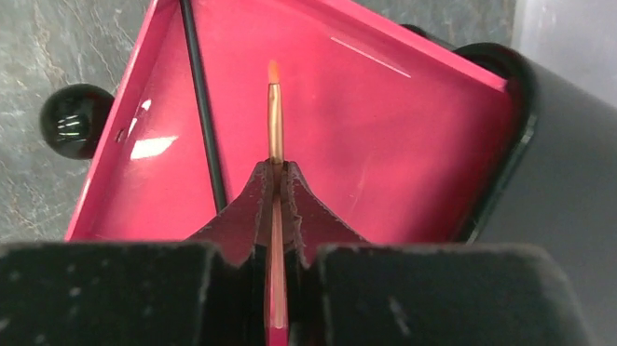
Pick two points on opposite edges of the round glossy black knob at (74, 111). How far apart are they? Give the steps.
Actual span ≈ 2.9 cm
Edges: (59, 153), (85, 83)
Span in the image = √((85 − 59)² + (153 − 83)²) = 75 px
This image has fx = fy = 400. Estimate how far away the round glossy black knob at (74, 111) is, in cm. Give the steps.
Distance from the camera = focal length × actual span / span in the image = 400 × 2.9 / 75 = 15.5 cm
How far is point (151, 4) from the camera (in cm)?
12.9
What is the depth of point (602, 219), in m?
0.19
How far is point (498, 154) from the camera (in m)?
0.15
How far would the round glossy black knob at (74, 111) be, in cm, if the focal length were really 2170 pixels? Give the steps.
Distance from the camera = focal length × actual span / span in the image = 2170 × 2.9 / 75 = 83.9 cm
